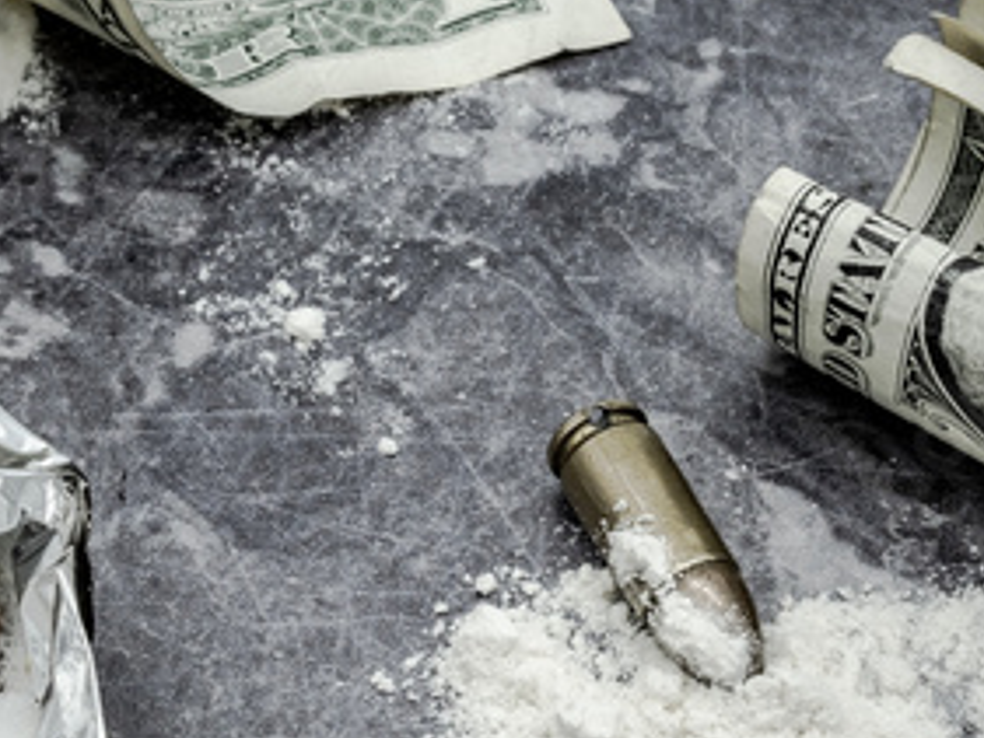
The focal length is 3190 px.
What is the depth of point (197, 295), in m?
0.309
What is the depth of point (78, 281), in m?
0.310
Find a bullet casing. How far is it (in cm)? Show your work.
Location: (660, 512)
Edges: (576, 414), (751, 673)
Size in the image = sqrt((751 - 576)^2 + (673 - 414)^2) = 313 px
Physical size ≈ 2.8 cm
Depth = focal length * physical size / size in the image = 3190 * 2.8 / 313 = 28.5 cm
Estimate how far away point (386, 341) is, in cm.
30.6
